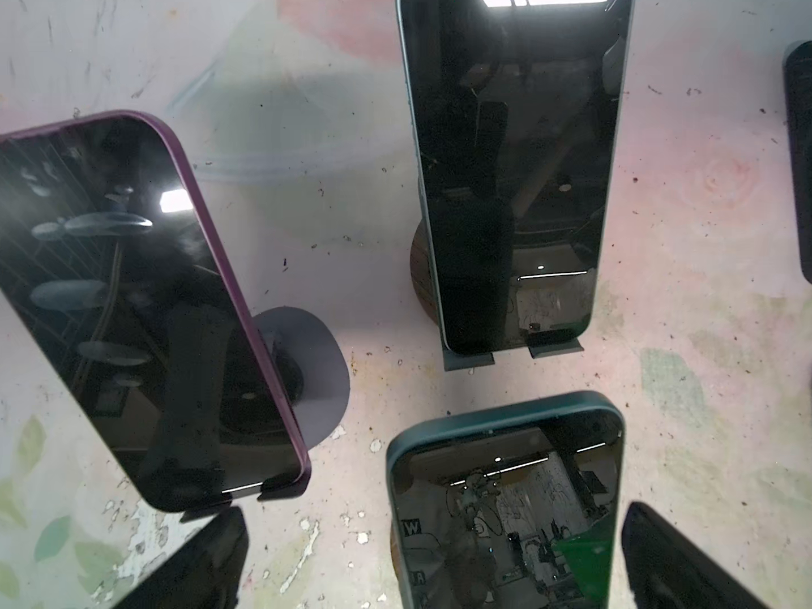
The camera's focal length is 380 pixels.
Query: In the camera's view, shifting the gripper which way, right or left, would widen the sideways gap to the purple-edged phone located at (119, 305)? Return JSON.
Result: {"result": "right"}
Query: In which direction, rightward or leftward from the camera, would a sideways sweep of the purple-edged phone located at (119, 305) bring it into contact with the propped phone located at (514, 153)? Return JSON.
Result: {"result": "rightward"}
